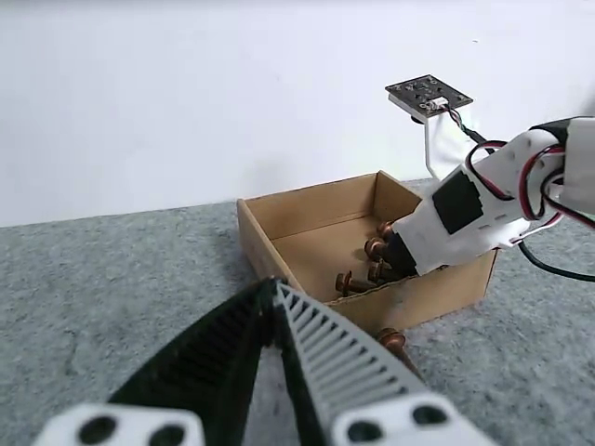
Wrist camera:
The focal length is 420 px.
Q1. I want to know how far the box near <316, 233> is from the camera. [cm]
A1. The estimated depth of the box near <316, 233> from the camera is 41 centimeters.

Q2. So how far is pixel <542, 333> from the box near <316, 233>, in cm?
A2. As the crow flies, pixel <542, 333> to the box near <316, 233> is 20 centimeters.

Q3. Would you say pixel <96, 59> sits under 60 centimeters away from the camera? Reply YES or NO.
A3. YES

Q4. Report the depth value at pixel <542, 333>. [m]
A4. Along the camera's viewing axis, pixel <542, 333> is 0.29 meters out.

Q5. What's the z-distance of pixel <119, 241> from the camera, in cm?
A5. Pixel <119, 241> lies at roughly 41 centimeters from the camera.

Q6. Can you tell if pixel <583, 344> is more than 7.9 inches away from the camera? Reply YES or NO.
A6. YES

